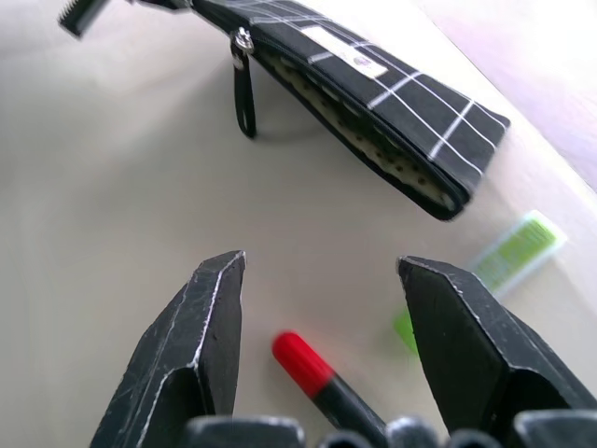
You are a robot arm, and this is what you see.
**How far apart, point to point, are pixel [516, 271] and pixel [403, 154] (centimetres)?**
8.0 cm

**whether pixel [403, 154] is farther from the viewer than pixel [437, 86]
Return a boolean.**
false

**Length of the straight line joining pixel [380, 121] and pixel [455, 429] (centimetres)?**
13.5 cm

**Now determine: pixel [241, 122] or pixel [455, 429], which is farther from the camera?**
pixel [241, 122]

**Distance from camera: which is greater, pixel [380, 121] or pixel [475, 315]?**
pixel [380, 121]

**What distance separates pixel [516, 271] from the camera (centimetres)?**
17.7 cm

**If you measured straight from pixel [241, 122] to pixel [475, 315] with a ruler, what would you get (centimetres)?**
20.2 cm

